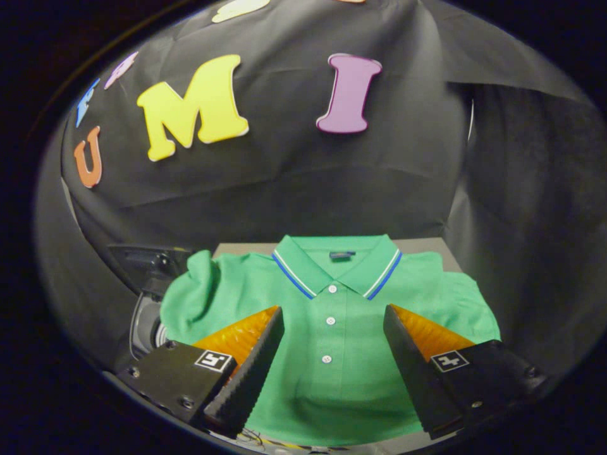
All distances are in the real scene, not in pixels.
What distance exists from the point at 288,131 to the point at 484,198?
0.58 m

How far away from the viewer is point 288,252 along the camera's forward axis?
241 mm

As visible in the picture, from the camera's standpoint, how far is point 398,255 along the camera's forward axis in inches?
8.36

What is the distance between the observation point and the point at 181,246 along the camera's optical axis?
0.75 meters

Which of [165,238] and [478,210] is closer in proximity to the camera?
[478,210]

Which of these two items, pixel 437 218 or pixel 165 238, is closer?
pixel 437 218

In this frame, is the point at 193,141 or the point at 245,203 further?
the point at 245,203

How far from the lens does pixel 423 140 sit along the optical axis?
17.00 inches

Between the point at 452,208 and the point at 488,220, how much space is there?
0.464ft

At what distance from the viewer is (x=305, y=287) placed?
0.653ft

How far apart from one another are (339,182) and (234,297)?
490 mm

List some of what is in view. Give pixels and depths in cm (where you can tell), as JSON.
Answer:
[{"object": "dark machine", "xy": [149, 268]}, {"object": "green polo shirt", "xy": [332, 342], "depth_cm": 14.3}]

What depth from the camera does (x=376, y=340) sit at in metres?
0.14

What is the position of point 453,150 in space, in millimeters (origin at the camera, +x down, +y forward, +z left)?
(-255, 410, -404)

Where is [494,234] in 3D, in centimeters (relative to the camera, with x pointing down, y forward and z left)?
(2.2, 36.6, -50.5)

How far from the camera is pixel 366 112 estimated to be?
437 mm

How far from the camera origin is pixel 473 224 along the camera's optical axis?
44.7 centimetres

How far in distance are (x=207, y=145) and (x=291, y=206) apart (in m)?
0.35
